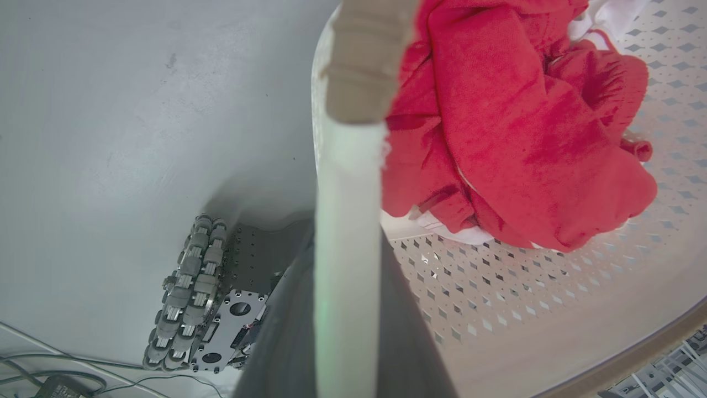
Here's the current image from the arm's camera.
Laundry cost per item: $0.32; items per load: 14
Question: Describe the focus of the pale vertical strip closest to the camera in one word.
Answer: Blurry

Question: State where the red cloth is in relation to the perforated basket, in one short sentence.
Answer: The red cloth is in the basket.

Question: 3 in — is the spot at pixel [594, 342] closer than that to the camera? Write 1 for yes and 0 for no.
Answer: 0

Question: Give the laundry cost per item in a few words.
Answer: $0.32 per item

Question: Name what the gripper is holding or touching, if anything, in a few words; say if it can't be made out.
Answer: Possibly the basket's rim, but it's unclear

Question: Can you tell how far the spot at pixel [636, 343] is from the camera? Roughly is fine.
Answer: 7 in

